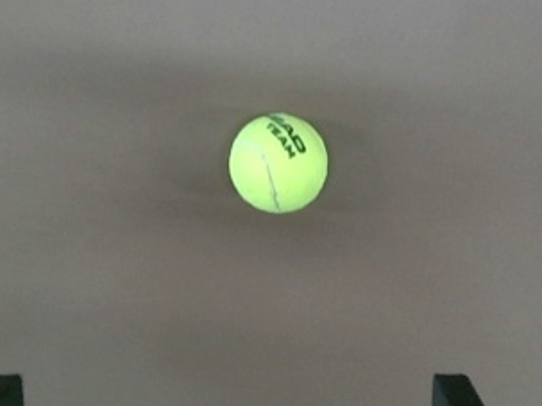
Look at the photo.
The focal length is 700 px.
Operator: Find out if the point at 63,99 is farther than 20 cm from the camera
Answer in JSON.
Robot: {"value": true}
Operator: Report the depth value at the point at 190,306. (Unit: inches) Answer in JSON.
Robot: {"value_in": 21.2}
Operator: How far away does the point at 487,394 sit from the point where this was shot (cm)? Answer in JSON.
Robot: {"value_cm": 56.3}
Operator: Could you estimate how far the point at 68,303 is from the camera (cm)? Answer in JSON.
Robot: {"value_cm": 53.8}
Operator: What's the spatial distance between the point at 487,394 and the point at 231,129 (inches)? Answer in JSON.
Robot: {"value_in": 11.5}
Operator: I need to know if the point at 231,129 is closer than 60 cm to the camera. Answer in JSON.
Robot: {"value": true}
